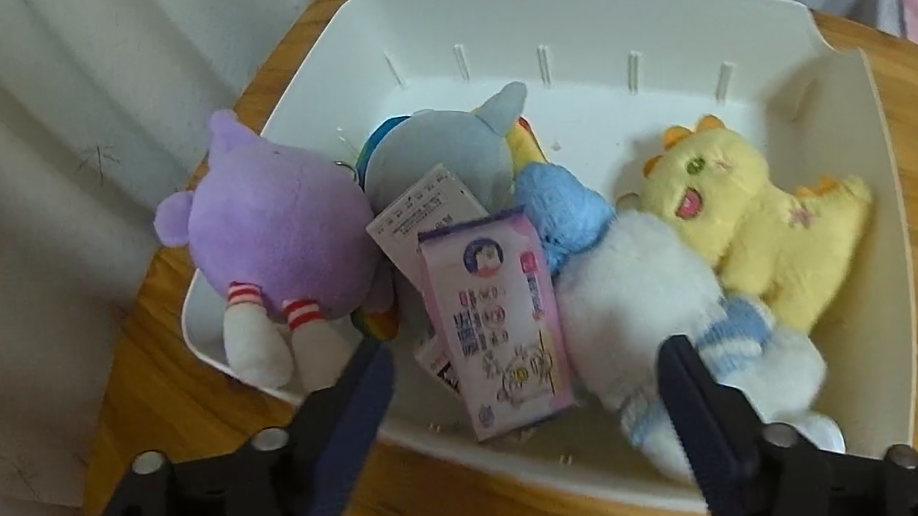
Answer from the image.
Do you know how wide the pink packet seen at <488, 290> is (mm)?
41 mm
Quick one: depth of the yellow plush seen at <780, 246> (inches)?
6.6 in
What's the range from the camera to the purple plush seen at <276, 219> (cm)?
15.3 cm
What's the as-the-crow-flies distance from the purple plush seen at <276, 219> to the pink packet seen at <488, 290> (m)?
0.083 m
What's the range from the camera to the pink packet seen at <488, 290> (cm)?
15.1 cm
